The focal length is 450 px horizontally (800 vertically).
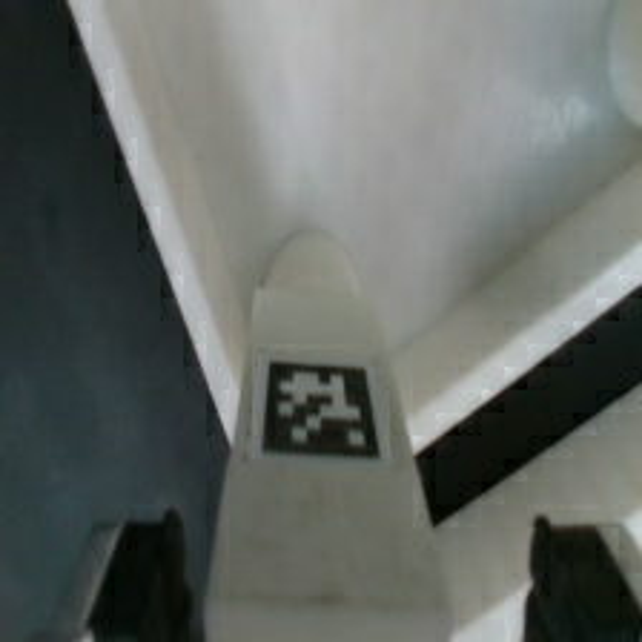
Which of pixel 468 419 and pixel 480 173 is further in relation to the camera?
pixel 468 419

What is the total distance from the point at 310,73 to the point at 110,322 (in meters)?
0.08

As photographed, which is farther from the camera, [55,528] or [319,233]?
[55,528]

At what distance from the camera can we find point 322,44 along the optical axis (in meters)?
0.13

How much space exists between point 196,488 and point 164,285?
0.142 ft

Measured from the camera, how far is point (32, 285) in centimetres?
14.3

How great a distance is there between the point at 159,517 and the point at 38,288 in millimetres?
58

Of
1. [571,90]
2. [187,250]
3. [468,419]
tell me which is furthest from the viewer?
[468,419]

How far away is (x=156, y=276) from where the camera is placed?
0.14m

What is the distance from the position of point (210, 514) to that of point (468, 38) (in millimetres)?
123

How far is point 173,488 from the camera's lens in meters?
0.16

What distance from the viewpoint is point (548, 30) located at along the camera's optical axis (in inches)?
5.17

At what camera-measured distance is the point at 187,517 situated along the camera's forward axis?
16.3 cm

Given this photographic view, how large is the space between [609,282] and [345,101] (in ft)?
0.25

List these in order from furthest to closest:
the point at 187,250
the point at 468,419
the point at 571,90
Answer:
the point at 468,419, the point at 571,90, the point at 187,250

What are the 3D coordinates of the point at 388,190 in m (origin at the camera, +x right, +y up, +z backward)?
(0.019, 0.022, -0.139)

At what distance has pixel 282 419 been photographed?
0.262ft

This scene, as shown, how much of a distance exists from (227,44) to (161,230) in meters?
0.04

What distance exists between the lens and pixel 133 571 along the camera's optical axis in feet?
0.23

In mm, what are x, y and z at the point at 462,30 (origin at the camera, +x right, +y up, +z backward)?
(39, 46, -130)

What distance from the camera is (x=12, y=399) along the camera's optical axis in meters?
0.15

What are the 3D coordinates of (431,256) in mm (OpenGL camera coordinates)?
(34, 11, -144)
